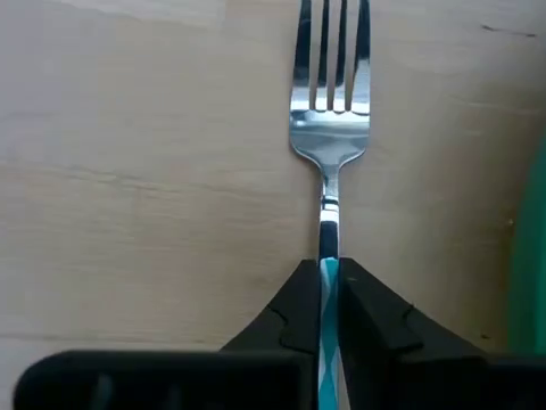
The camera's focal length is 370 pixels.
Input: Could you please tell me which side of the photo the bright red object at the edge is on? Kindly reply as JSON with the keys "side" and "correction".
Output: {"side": "right", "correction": "The object at the right edge is green, not bright red."}
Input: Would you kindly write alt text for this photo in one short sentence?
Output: A fork with a teal and white handle lies on a pale wooden surface, with black gripper fingers around its handle.
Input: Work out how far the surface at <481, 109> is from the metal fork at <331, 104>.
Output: 5.0 centimetres
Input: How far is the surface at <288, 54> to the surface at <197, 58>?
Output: 2.7 centimetres
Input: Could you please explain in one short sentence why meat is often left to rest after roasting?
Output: Resting helps the meat keep its juices when it is sliced.
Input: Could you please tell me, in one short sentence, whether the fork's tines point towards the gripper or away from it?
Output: The fork's tines point away from the gripper.
